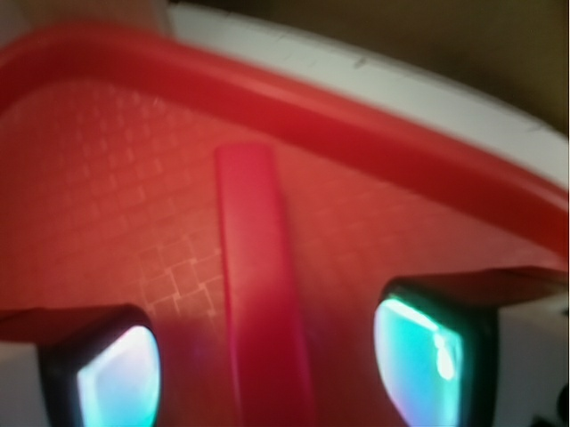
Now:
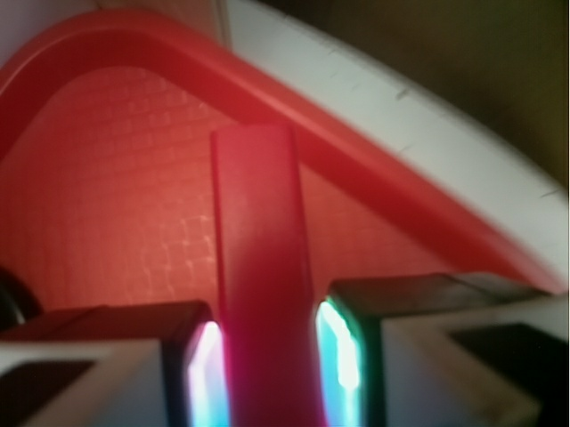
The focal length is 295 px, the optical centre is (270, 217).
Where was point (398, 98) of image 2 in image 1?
[357, 66]
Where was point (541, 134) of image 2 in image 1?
[505, 73]
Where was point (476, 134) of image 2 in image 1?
[443, 87]
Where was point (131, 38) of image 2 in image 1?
[73, 49]
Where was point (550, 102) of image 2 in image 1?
[506, 38]
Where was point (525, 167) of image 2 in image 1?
[500, 109]
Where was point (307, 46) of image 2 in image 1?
[256, 35]
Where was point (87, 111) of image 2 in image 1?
[33, 131]
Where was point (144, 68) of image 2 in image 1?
[91, 79]
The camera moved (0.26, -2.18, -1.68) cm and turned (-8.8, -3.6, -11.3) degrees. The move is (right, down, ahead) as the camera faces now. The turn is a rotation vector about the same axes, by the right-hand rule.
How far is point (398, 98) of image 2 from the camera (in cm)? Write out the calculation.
Same point in image 1: (357, 66)
Lens distortion: small
Corrected for the turn = (357, 66) rotated by (8.8, 3.6, 11.3) degrees = (423, 24)
Parallax in y = 24 - 98 = -74 px
Pixels from centre = 24 - 217 = -193 px
Depth = (focal length × move down - pixels from centre × move ahead) / parallax = (295 × (-2.18) - (-193) × (-1.68)) / (-74) = (-643.1 - 324.24) / (-74) = -967.34 / (-74) = 13.1 cm
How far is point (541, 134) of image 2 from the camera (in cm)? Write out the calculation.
Same point in image 1: (505, 73)
Lens distortion: too large to triangulate
Depth ≈ 12.1 cm
